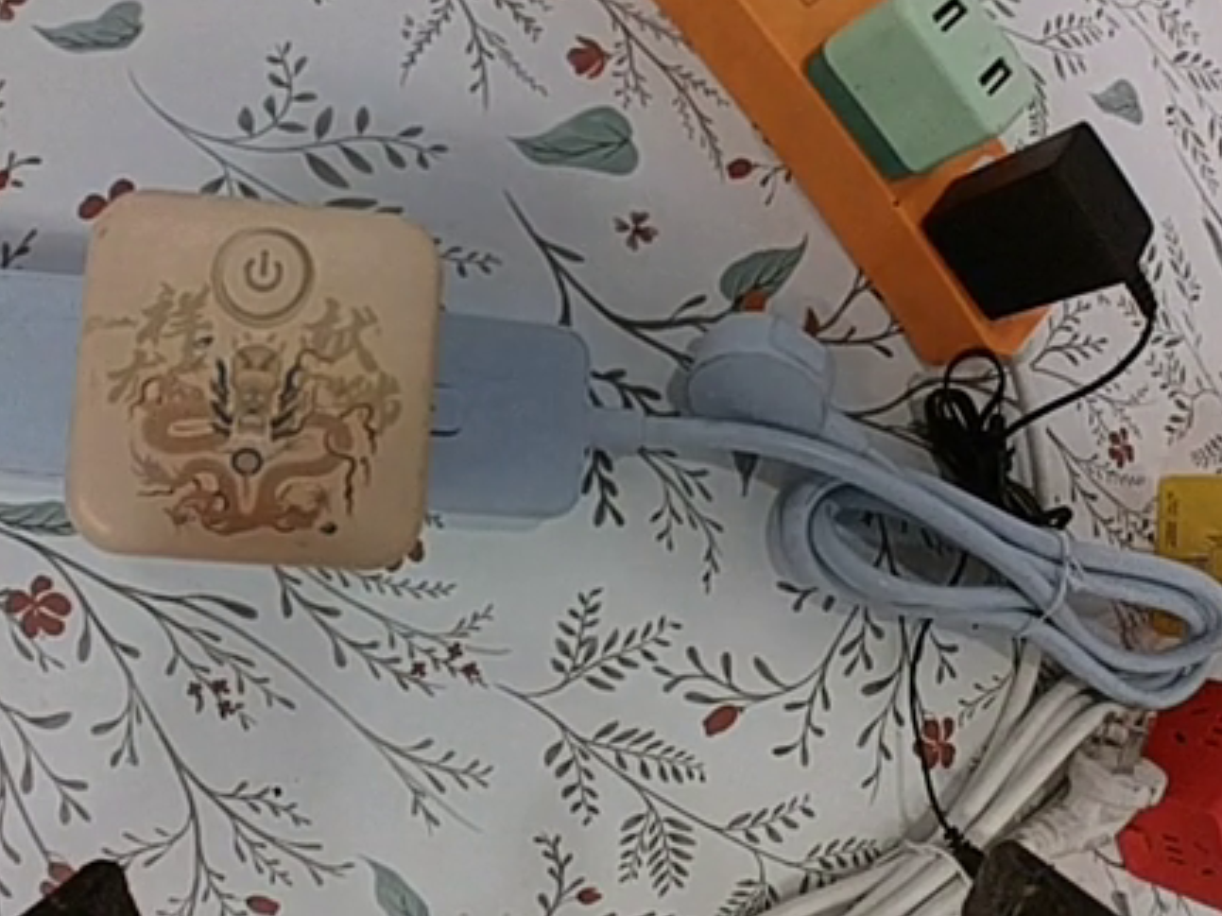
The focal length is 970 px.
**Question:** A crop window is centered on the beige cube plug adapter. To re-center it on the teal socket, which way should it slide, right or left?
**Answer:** right

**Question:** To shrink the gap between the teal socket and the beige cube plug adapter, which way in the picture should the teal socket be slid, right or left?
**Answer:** left

